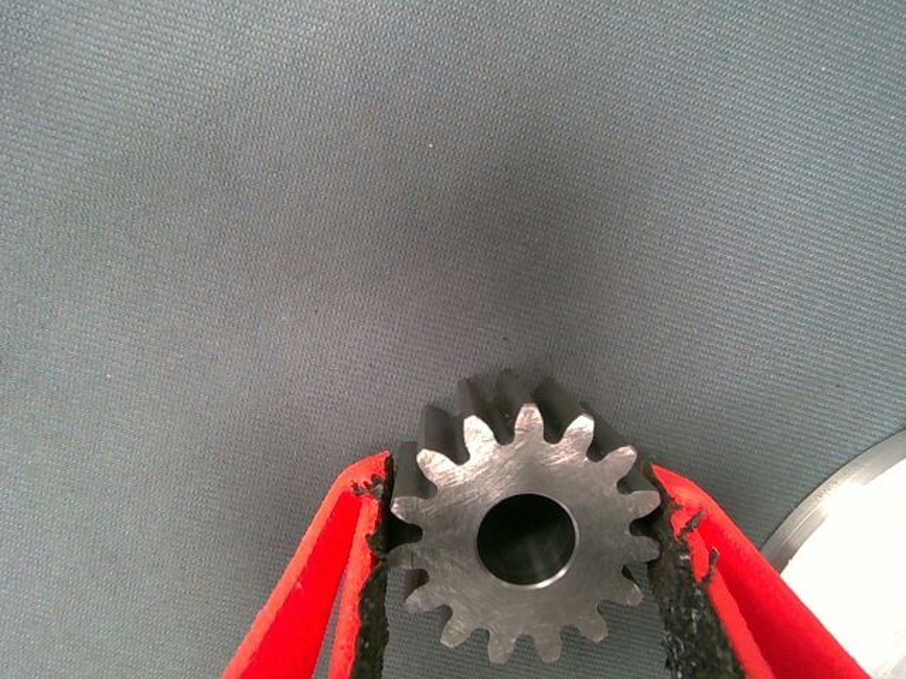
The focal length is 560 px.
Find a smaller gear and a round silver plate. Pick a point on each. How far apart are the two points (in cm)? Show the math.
Smaller gear: at (524, 491), depth ~ 7.8 cm
Round silver plate: at (838, 550), depth ~ 10.8 cm
Offset in the image plane ~ 6.9 cm
Depth offset = 10.8 - 7.8 = 3.0 cm
Total distance = sqrt(offset in the image plane**2 + depth offset**2) = sqrt(6.9**2 + 3.0**2) = 7.5 cm
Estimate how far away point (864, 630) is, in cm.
11.2
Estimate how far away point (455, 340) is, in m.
0.102
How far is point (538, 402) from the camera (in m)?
0.098
